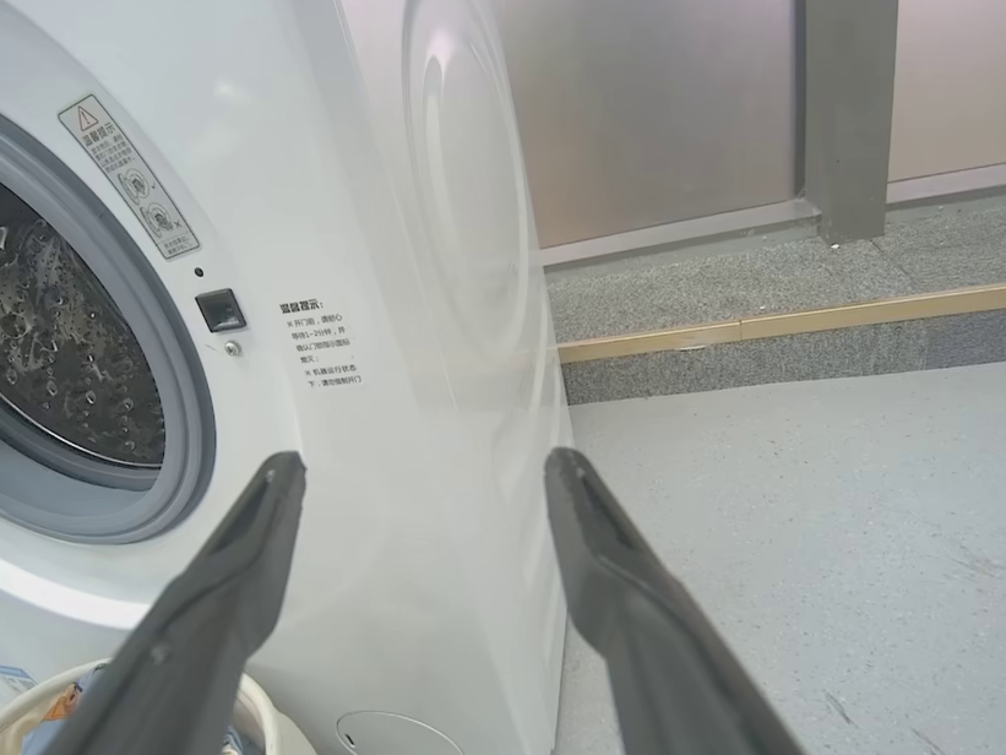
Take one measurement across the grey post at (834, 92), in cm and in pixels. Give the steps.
Physical size ≈ 14.2 cm
Edges: (799, 92), (893, 92)
Size in pixels = 893 − 799 = 94 px
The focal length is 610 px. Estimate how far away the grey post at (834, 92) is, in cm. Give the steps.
Distance = focal length × physical size / size in pixels = 610 × 14.2 / 94 = 92.1 cm
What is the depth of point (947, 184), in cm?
98.1
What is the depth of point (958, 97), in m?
0.941
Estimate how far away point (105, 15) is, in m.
0.250
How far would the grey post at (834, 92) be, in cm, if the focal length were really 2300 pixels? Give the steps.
Distance = focal length × physical size / size in pixels = 2300 × 14.2 / 94 = 347.4 cm
